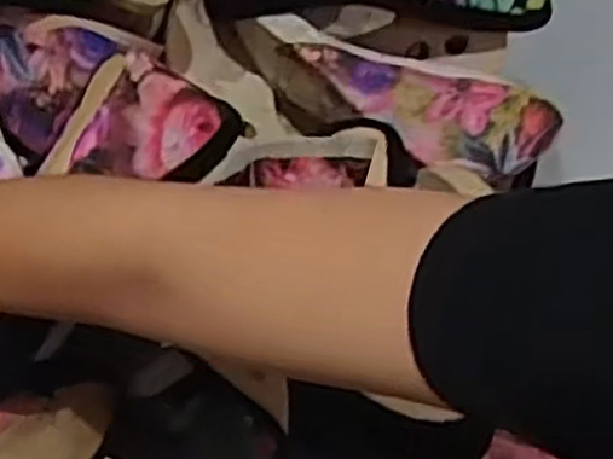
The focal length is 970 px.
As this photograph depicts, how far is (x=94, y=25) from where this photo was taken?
57.3 centimetres

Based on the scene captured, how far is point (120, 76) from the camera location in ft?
1.784

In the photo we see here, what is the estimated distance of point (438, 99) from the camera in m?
0.647

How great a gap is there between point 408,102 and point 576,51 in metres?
0.169

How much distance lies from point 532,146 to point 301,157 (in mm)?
223

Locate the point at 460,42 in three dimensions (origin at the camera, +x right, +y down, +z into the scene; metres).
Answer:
(0.110, -0.135, 0.717)

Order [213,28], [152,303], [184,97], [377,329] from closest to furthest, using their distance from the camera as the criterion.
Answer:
[377,329], [152,303], [184,97], [213,28]

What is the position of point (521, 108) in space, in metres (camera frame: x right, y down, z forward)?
(0.138, -0.078, 0.641)

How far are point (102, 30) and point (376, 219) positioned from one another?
0.289m

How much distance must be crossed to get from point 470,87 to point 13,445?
1.195ft

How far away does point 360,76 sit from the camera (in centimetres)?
64.7

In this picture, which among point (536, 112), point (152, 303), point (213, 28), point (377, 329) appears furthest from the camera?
point (213, 28)

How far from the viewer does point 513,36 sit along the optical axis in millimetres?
708

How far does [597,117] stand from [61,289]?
20.08 inches

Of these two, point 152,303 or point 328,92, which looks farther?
point 328,92

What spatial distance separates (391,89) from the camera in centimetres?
64.8

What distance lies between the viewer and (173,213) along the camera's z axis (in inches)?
14.83

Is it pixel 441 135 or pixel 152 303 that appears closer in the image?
pixel 152 303

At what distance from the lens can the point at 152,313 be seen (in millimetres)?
388

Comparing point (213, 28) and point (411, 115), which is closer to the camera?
point (411, 115)

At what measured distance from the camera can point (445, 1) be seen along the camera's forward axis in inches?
26.74

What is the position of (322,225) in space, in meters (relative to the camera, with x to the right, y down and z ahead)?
(0.005, -0.001, 0.352)

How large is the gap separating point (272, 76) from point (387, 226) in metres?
0.384
